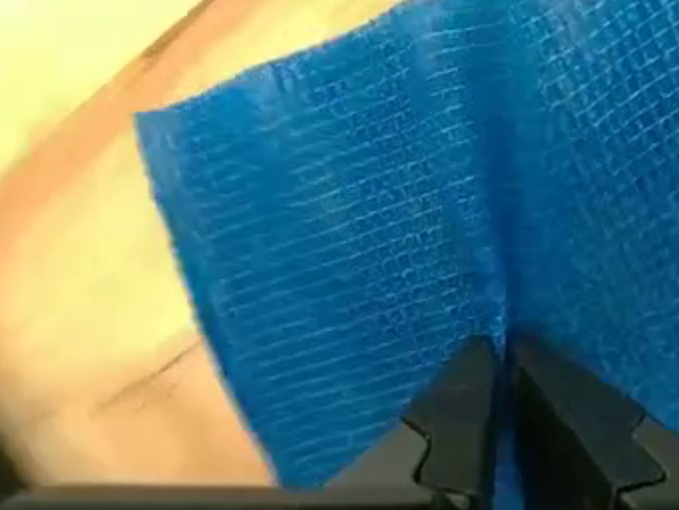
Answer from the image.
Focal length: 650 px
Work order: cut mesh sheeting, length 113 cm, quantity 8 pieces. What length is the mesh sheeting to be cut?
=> The mesh sheeting is to be cut to 113 cm.
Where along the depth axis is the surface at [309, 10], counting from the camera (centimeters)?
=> 11.3
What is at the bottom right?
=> dark gripper fingers
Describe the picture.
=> Dark gripper fingers are at a piece of blue, grid-textured material above a light wooden-looking surface.
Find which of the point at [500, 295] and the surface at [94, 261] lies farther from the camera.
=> surface at [94, 261]
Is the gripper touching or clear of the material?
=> touching it
